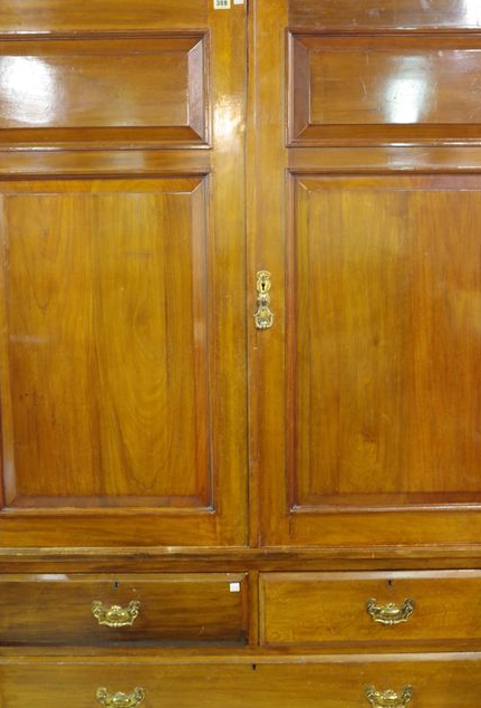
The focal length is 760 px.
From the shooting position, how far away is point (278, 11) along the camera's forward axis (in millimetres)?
1524

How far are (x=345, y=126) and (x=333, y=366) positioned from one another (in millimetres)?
481

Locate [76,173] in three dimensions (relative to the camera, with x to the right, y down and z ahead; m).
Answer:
(-0.33, -0.36, 1.56)

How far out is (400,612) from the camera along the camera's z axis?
160cm

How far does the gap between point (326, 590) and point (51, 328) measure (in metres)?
0.81

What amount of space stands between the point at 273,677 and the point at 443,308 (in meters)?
0.87

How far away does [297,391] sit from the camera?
1.59 metres

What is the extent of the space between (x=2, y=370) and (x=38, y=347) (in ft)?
0.29

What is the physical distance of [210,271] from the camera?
5.14ft

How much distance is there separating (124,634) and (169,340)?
650 mm

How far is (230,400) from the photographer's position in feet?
5.20

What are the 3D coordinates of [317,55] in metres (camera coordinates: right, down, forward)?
(0.15, -0.59, 1.54)

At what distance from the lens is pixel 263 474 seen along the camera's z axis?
62.7 inches

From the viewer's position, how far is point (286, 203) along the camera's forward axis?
5.09 feet

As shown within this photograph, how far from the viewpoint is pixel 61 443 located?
1.61 metres

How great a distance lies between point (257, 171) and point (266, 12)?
0.99 ft

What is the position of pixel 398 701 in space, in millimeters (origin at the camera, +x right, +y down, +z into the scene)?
(345, 756, 1606)

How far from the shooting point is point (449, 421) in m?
1.59
